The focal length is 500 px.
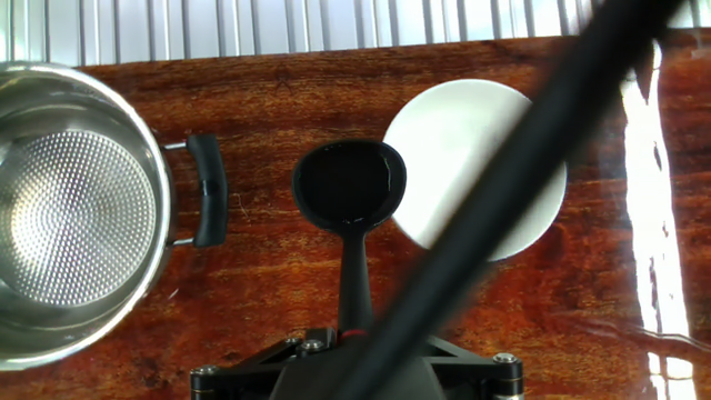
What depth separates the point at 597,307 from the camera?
1.870ft

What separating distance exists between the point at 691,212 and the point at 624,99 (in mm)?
152

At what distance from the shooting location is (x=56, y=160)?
550 mm

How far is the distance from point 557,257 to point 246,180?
1.198 ft

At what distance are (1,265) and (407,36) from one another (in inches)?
20.31

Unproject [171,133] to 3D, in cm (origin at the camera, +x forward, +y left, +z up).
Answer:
(57.4, 21.5, 8.4)

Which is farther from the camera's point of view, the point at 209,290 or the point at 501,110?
the point at 209,290

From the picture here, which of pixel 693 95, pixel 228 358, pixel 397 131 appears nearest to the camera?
pixel 397 131

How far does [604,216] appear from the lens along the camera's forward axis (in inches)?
22.78

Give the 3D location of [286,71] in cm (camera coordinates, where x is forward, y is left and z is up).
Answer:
(58.4, 8.6, 15.7)

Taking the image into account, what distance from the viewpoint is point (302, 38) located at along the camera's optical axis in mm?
589

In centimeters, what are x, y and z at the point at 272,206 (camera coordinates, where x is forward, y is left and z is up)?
(57.0, 9.9, 0.1)

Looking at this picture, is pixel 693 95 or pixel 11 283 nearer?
pixel 11 283

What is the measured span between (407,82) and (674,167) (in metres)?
0.326

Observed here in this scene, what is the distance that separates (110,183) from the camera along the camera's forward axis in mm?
552

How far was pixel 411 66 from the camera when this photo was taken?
58.8 cm

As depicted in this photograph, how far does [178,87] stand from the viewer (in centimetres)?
57.9

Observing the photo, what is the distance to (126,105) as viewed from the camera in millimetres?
474

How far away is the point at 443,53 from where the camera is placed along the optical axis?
59.0cm

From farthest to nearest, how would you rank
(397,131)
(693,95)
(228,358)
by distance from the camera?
(693,95) → (228,358) → (397,131)

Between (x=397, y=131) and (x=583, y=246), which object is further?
(x=583, y=246)

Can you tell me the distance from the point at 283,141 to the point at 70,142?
23.1 centimetres

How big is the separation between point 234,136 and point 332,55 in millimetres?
148
